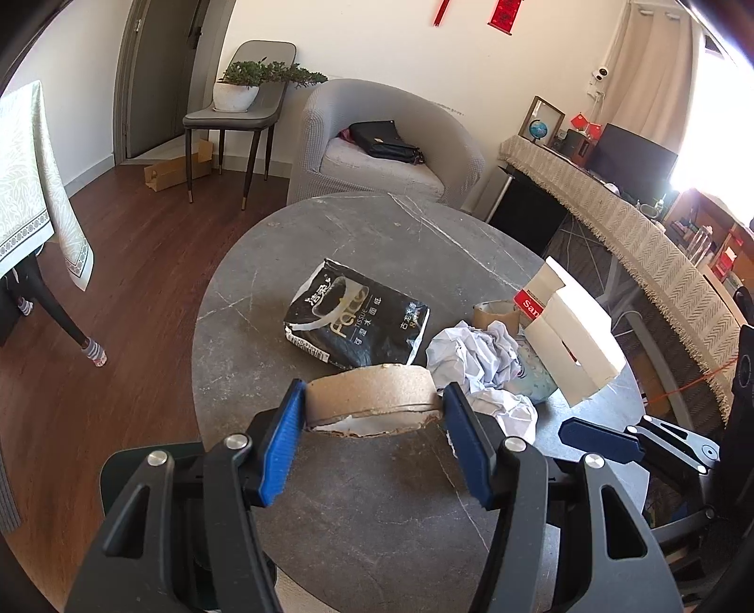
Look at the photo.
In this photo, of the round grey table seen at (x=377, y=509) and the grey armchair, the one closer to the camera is the round grey table.
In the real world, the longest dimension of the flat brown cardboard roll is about 52 millimetres.
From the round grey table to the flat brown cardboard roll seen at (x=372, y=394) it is 67 millimetres.
